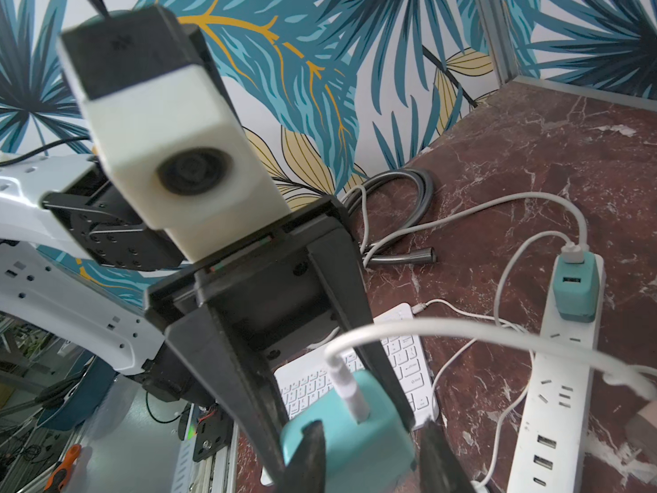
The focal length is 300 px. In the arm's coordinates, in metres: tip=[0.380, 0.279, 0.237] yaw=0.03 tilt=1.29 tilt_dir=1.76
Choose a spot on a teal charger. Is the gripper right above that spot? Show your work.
Teal charger: pixel (370, 449)
Going straight down, the gripper lands at: (379, 441)
Error right in the image ~ -0.004 m
Error up in the image ~ -0.002 m
Image right, in the arm's axes = (cos(yaw), sin(yaw)) = (cos(0.03), sin(0.03)) = (1.000, 0.030)
Image up, in the arm's axes = (-sin(yaw), cos(yaw)) = (-0.030, 1.000)
Move = error right * image right + error up * image up = -0.004 * (1.000, 0.030) + (-0.002) * (-0.030, 1.000) = (-0.004, -0.002) m
New position = tip + move = (0.380, 0.279) + (-0.004, -0.002) = (0.376, 0.277) m
Distance to move = sqrt((-0.004)**2 + (-0.002)**2) = 0.004 m
Lined up (within 0.02 m)? 0.004 < 0.02, so yes
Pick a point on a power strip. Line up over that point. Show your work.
Power strip: pixel (542, 490)
Going straight down, the gripper lands at: (379, 441)
Error right in the image ~ 0.032 m
Error up in the image ~ 0.016 m (measured parallel to the ground, though from here the point appears below the landing spot)
Image right, in the arm's axes = (cos(yaw), sin(yaw)) = (cos(0.03), sin(0.03)) = (1.000, 0.030)
Image up, in the arm's axes = (-sin(yaw), cos(yaw)) = (-0.030, 1.000)
Move = error right * image right + error up * image up = 0.032 * (1.000, 0.030) + 0.016 * (-0.030, 1.000) = (0.032, 0.017) m
New position = tip + move = (0.380, 0.279) + (0.032, 0.017) = (0.412, 0.296) m
Distance to move = sqrt(0.032**2 + 0.017**2) = 0.036 m
Already lined up (within 0.02 m)? 0.036 >= 0.02, so no
